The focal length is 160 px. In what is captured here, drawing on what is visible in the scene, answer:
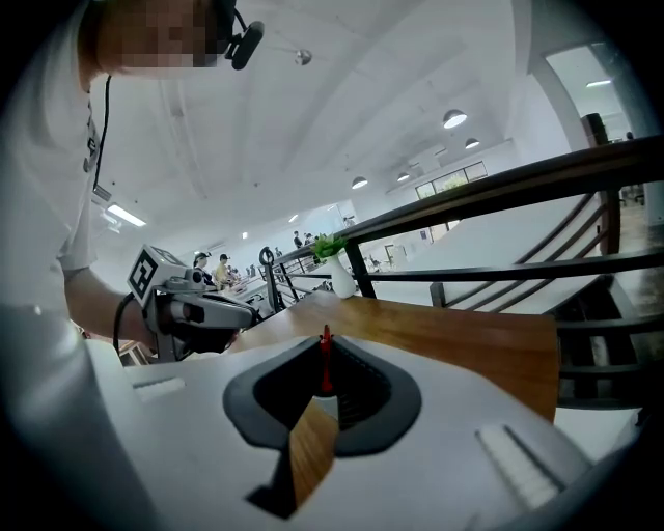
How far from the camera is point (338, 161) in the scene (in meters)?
5.237

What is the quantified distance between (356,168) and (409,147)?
2.358m

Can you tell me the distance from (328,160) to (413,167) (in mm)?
3665

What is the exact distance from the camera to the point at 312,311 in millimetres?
744

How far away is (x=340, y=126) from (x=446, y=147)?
4367 millimetres

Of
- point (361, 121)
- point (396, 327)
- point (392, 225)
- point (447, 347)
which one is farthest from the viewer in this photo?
point (361, 121)

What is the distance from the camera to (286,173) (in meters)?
4.864

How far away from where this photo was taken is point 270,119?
8.228 ft

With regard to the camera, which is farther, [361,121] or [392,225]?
[361,121]

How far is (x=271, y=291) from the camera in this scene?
1492 millimetres

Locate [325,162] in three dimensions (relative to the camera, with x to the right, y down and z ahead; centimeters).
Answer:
(-11.1, -350.0, 503.9)

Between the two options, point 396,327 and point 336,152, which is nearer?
point 396,327

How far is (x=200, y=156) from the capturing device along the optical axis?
96.91 inches

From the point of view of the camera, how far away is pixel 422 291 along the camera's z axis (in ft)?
6.411

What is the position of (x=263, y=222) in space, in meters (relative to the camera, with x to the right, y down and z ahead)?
(-2.151, -1.253, 4.858)

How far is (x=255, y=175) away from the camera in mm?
4323

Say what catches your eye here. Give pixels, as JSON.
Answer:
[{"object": "red star stick", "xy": [327, 368]}]

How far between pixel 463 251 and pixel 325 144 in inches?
182.64
